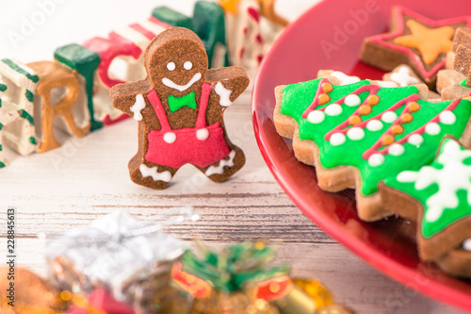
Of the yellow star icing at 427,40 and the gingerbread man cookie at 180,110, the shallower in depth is the gingerbread man cookie.
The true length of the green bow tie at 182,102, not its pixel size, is 0.013 metres.
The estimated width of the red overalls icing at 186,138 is 0.040 metres.
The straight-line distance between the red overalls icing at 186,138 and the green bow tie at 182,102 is 0.021 metres.
